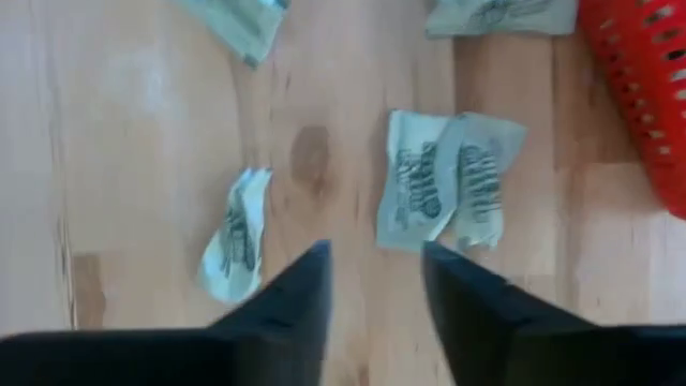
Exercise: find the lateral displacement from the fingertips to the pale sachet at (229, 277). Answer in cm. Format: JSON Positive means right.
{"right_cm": -6.3}

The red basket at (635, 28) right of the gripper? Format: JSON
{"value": true}

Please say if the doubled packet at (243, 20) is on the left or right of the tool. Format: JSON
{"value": "left"}

